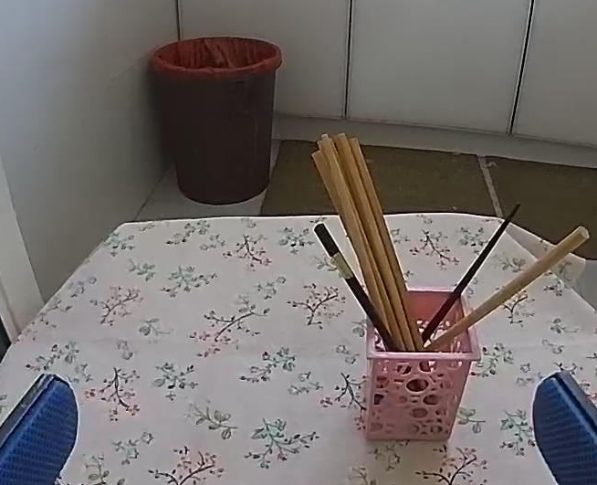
The depth of point 17,343 is 19.5 inches.
From the lens, point 235,470 is about 15.7 inches away.
From where the picture was taken, point 151,335 is about 20.2 inches away.
From where the picture was taken, point 364,93 is about 50.2 inches away.
